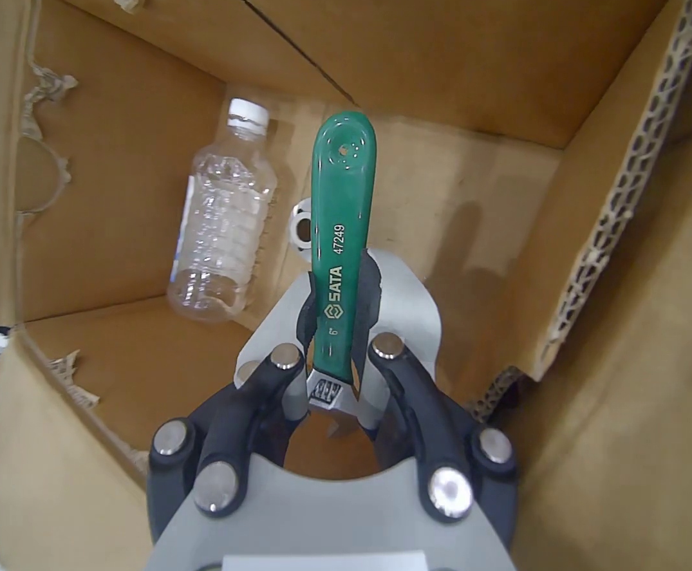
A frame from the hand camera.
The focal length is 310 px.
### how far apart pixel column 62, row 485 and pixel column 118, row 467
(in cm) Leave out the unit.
3.9

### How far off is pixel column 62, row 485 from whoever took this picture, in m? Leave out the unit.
0.156

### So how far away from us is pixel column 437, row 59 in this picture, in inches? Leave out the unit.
4.8

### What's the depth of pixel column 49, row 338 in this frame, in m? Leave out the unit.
0.213

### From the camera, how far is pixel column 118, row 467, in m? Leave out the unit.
0.154

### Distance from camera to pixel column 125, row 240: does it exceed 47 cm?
Nope.

